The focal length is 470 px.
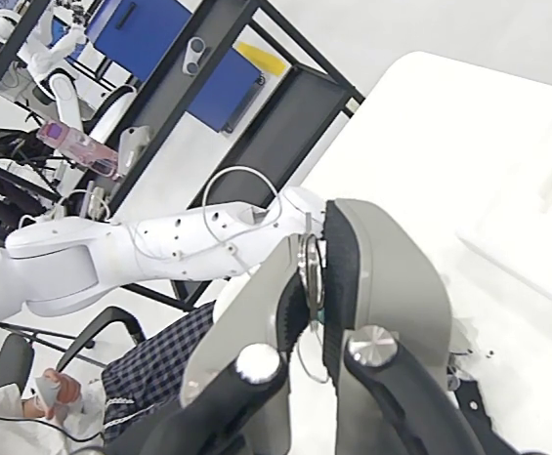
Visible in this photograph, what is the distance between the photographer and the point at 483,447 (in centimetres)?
7.5

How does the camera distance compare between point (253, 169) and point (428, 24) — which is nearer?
point (253, 169)

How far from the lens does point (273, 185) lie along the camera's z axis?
1274 millimetres

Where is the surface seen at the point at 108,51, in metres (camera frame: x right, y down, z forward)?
(-0.675, -0.707, 1.956)

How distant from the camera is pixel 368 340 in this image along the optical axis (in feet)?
0.285

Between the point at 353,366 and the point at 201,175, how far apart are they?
92.03 inches

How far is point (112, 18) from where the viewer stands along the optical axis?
1.904m

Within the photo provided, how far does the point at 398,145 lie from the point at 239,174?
2.613 feet

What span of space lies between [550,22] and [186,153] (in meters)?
1.880

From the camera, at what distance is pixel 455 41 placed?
1.662 m

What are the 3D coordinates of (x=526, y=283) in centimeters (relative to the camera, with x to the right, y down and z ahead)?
(26.0, 6.0, 46.0)

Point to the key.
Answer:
(309, 271)

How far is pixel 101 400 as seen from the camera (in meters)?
1.017

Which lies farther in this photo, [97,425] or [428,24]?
[428,24]

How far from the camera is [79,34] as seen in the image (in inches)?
101.58

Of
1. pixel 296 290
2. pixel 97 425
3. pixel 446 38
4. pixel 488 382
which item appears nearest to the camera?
pixel 296 290

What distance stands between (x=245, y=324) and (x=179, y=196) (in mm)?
2424

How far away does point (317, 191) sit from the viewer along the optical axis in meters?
0.815
